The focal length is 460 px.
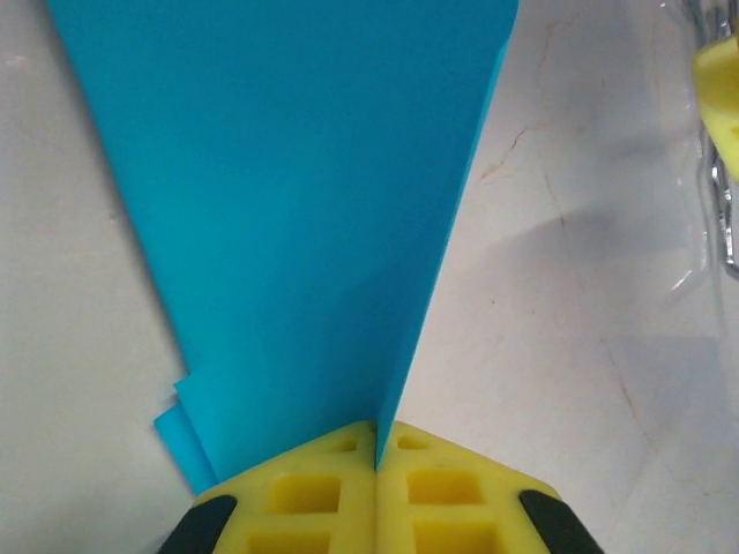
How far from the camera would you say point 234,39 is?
89 mm

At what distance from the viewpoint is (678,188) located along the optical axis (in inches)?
9.48

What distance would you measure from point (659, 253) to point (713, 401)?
87 millimetres

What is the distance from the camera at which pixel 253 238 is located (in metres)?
0.088

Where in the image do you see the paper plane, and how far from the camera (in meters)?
(312, 208), 0.091 meters

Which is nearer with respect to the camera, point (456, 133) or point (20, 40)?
point (20, 40)

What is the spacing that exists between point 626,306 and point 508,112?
0.096 m

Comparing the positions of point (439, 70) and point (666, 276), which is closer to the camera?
point (439, 70)

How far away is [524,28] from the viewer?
0.164 m

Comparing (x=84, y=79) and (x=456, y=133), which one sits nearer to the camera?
(x=84, y=79)

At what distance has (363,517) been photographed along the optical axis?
58mm

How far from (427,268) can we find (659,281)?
0.167m

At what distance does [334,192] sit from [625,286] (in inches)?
5.86

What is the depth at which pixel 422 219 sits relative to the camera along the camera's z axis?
96 mm

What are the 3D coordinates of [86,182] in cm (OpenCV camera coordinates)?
(-4.6, -1.5, 7.3)

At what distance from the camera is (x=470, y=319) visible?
0.126 m

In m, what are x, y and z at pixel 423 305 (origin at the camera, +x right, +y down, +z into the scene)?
(0.011, 0.006, 0.096)

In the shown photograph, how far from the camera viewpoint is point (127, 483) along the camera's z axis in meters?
0.072
